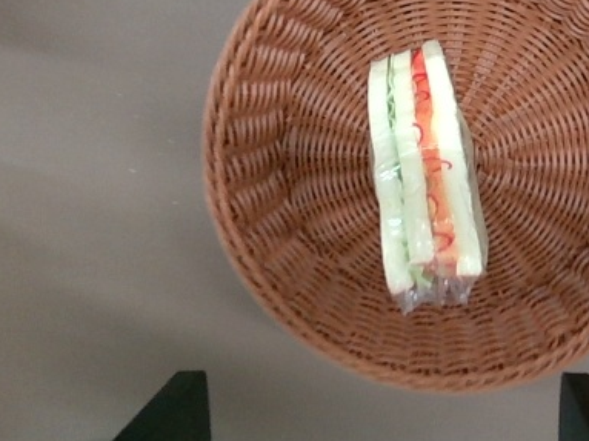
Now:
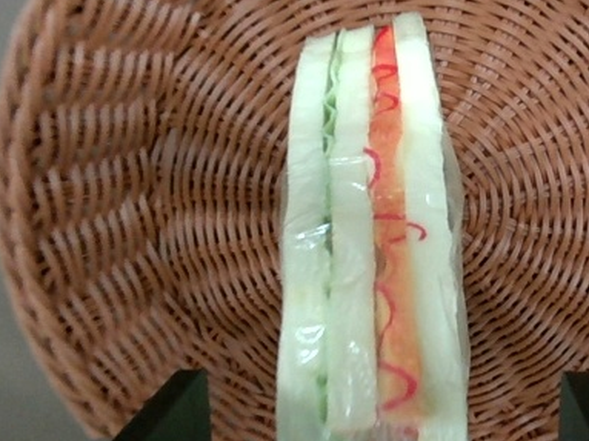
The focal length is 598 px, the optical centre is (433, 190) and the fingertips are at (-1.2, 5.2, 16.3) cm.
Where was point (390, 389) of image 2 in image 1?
[440, 243]
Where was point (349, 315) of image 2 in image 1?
[415, 209]
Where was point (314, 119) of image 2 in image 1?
[382, 110]
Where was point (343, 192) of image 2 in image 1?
[404, 148]
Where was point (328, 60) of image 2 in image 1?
[386, 74]
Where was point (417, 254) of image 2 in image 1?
[448, 176]
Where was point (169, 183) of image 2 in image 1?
[295, 160]
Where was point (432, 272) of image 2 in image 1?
[456, 184]
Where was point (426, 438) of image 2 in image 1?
[461, 265]
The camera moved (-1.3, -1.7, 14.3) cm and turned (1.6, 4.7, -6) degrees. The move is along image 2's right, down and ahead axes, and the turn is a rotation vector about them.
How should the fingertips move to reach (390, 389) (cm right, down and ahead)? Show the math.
Same point in image 1: (440, 243)
Lens distortion: small
Corrected for the turn = (440, 243) rotated by (-1.6, -4.7, 6) degrees = (384, 258)
Parallax in y = 258 − 389 = -131 px
Pixels from centre = 258 − 190 = 68 px
Depth = (focal length × move down − pixels from centre × move ahead) / parallax = (598 × (-1.7) − 68 × 14.3) / (-131) = (-1016.6 − 972.4) / (-131) = -1989 / (-131) = 15.2 cm
Right of the camera = (x − centre x) × depth / focal length = (390 − 433) × 15.2 / 598 = -1.1 cm
Down from the camera = (y − centre y) × depth / focal length = (389 − 190) × 15.2 / 598 = 5.1 cm
Offset = (right, down, depth) − fingertips = (-1.1, 5.1, 15.2) − (-1.2, 5.2, 16.3) = (0.1, -0.1, -1.1) cm
Between the fingers? yes
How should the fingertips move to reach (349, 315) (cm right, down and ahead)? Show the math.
Same point in image 1: (415, 209)
Lens distortion: small
Corrected for the turn = (415, 209) rotated by (-1.6, -4.7, 6) degrees = (363, 221)
Parallax in y = 221 − 315 = -94 px
Pixels from centre = 221 − 190 = 31 px
Depth = (focal length × move down − pixels from centre × move ahead) / parallax = (598 × (-1.7) − 31 × 14.3) / (-94) = (-1016.6 − 443.3) / (-94) = -1459.9 / (-94) = 15.5 cm
Right of the camera = (x − centre x) × depth / focal length = (349 − 433) × 15.5 / 598 = -2.2 cm
Down from the camera = (y − centre y) × depth / focal length = (315 − 190) × 15.5 / 598 = 3.2 cm
Offset = (right, down, depth) − fingertips = (-2.2, 3.2, 15.5) − (-1.2, 5.2, 16.3) = (-1.0, -2.0, -0.8) cm
Between the fingers? no
